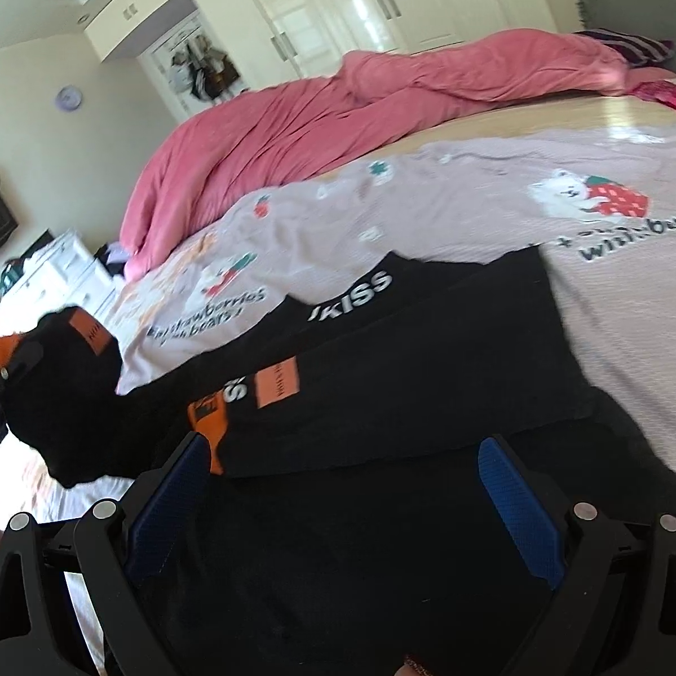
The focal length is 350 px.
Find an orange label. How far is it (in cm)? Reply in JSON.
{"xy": [277, 382], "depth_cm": 31.4}
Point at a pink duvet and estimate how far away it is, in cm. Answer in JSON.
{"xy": [296, 131], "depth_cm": 90.6}
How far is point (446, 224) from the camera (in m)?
0.40
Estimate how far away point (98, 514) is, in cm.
6.0
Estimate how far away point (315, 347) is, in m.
0.33
